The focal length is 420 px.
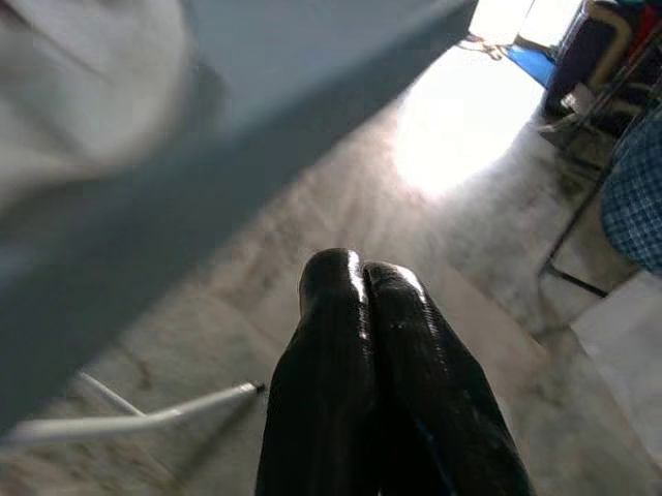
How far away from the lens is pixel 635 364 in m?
0.848

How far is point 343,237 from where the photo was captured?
1167 millimetres

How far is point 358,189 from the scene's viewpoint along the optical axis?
132.9 cm

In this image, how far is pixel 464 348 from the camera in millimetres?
67

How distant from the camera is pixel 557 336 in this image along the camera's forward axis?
1.066m

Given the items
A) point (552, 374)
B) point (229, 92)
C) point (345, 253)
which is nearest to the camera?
point (345, 253)

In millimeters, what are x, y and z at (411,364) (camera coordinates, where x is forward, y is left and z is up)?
(61, -11, -17)

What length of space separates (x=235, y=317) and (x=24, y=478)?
434mm

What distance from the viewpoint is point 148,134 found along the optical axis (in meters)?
0.110

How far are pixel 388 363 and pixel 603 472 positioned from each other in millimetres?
1043

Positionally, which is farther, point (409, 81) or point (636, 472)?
point (636, 472)

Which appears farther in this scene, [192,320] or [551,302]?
[551,302]

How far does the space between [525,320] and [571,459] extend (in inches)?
13.33

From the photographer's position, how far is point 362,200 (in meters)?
1.291

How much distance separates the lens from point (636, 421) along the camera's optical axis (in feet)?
2.927

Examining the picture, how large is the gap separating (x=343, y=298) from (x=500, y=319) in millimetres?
1092

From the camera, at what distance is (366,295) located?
78mm

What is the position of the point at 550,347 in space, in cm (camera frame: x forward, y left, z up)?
(103.6, -53.9, -24.7)

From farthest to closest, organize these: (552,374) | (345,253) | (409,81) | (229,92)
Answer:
(552,374) → (409,81) → (229,92) → (345,253)

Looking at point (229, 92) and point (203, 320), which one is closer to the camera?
point (229, 92)

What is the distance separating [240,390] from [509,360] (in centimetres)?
62.1

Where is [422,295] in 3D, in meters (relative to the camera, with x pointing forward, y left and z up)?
(0.076, -0.016, -0.008)
